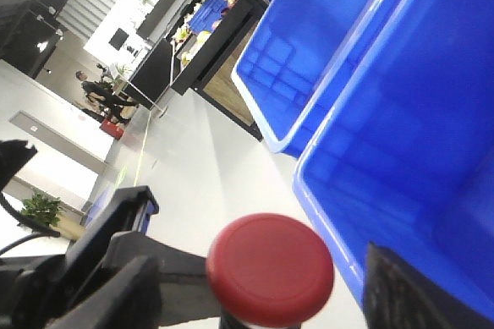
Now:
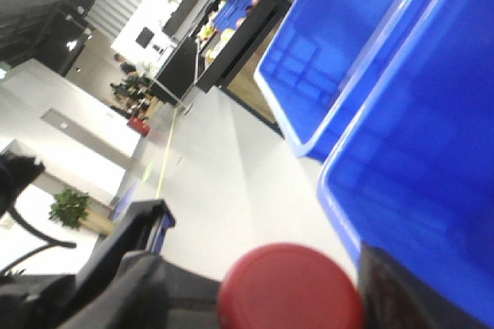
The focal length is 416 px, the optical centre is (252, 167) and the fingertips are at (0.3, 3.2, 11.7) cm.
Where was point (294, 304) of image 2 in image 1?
[275, 260]
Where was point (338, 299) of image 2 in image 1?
[313, 257]
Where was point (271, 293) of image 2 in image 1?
[255, 252]
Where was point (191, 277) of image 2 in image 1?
[177, 254]
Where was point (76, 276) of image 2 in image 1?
[66, 255]
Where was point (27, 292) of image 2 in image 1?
[22, 268]
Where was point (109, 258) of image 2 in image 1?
[97, 240]
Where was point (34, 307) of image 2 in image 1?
[30, 281]
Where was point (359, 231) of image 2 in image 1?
[333, 221]
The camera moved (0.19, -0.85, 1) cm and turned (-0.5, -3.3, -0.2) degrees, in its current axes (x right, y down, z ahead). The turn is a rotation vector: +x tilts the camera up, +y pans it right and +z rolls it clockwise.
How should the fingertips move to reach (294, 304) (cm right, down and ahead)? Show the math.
Match in image 1: (275, 260)
Lens distortion: small
With the camera's turn undone = (275, 260) rotated by (0.5, 3.3, 0.2) degrees = (299, 257)
Disparity in y = 257 - 304 = -47 px
Pixels from centre = 257 - 167 = 90 px
Depth = (focal length * move down - pixels from centre * move ahead) / disparity = (416 * (-0.85) - 90 * 1) / (-47) = (-353.6 - 90) / (-47) = -443.6 / (-47) = 9.4 cm
Right of the camera = (x - centre x) * depth / focal length = (294 - 252) * 9.4 / 416 = 0.9 cm
Down from the camera = (y - centre y) * depth / focal length = (304 - 167) * 9.4 / 416 = 3.1 cm
Offset = (right, down, depth) - fingertips = (0.9, 3.1, 9.4) - (0.3, 3.2, 11.7) = (0.6, -0.1, -2.3) cm
Between the fingers? yes
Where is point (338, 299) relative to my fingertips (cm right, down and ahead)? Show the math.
Match in image 1: (313, 257)
Lens distortion: small
With the camera's turn undone = (313, 257) rotated by (0.5, 3.3, 0.2) degrees = (337, 254)
Disparity in y = 254 - 299 = -45 px
Pixels from centre = 254 - 167 = 87 px
Depth = (focal length * move down - pixels from centre * move ahead) / disparity = (416 * (-0.85) - 87 * 1) / (-45) = (-353.6 - 87) / (-45) = -440.6 / (-45) = 9.8 cm
Right of the camera = (x - centre x) * depth / focal length = (338 - 252) * 9.8 / 416 = 2.0 cm
Down from the camera = (y - centre y) * depth / focal length = (299 - 167) * 9.8 / 416 = 3.1 cm
Offset = (right, down, depth) - fingertips = (2.0, 3.1, 9.8) - (0.3, 3.2, 11.7) = (1.7, -0.1, -1.9) cm
Between the fingers? yes
